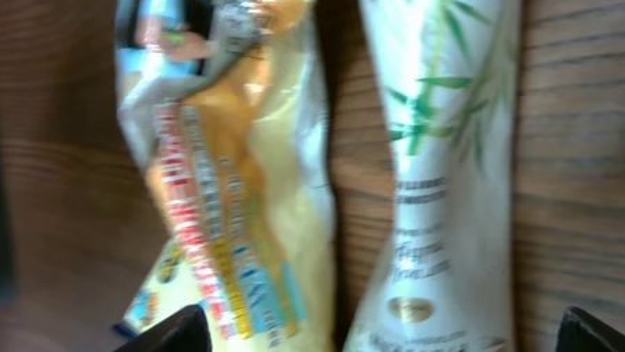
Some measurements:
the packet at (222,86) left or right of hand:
left
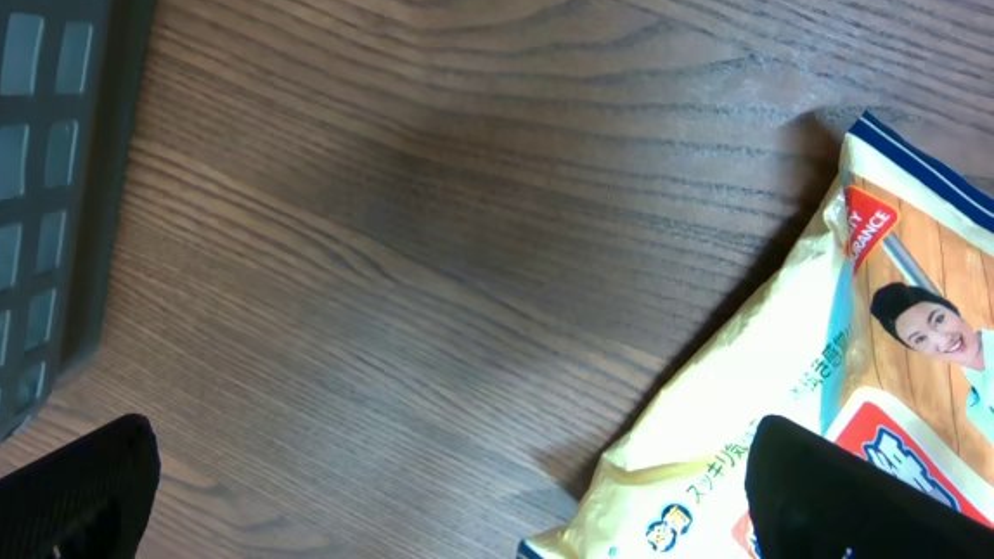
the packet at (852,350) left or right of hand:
right
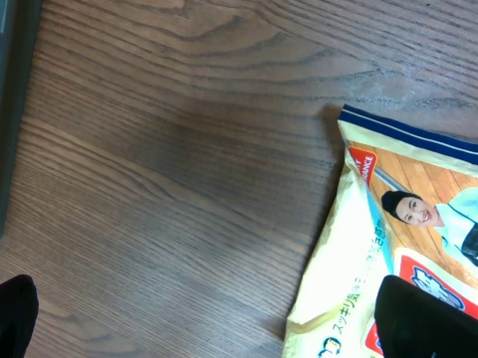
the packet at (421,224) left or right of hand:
right
